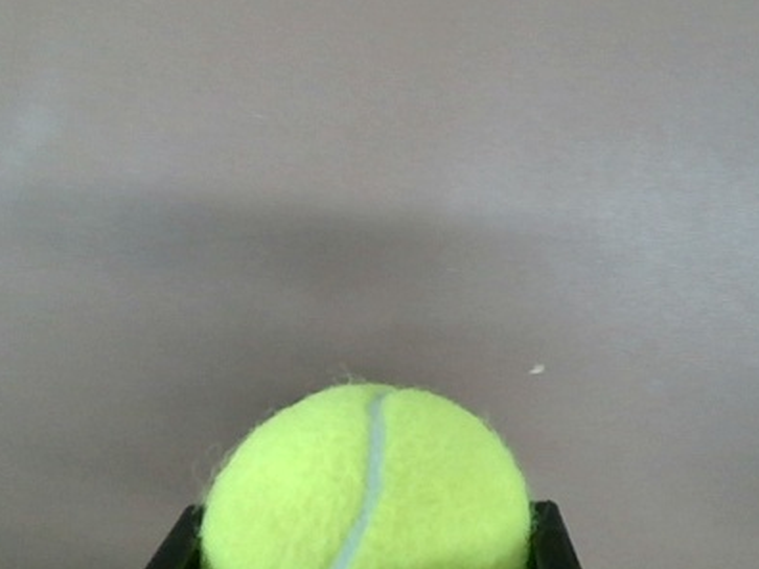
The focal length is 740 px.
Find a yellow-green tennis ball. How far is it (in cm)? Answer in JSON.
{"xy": [367, 520], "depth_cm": 12.8}
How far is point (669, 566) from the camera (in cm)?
32.7
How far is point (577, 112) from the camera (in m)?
0.327
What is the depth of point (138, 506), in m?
0.359
